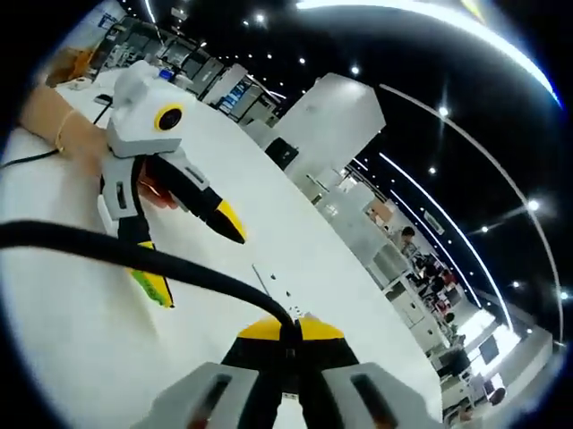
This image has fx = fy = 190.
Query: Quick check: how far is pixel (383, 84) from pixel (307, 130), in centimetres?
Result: ~145.4 centimetres
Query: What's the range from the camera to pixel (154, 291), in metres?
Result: ~0.110 metres
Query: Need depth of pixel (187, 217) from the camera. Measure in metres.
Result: ~0.299 metres
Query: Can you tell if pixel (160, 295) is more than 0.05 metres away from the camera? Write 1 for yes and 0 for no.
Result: 1
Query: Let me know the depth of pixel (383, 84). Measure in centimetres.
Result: ~189.7 centimetres
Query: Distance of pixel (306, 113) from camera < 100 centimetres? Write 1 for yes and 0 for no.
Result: 0
